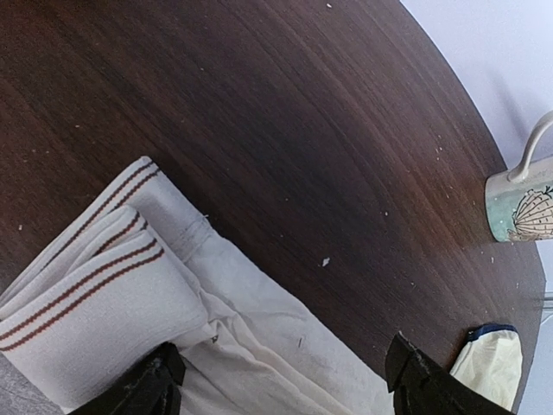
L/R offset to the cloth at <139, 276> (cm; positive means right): -4
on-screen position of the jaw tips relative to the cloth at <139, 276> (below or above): below
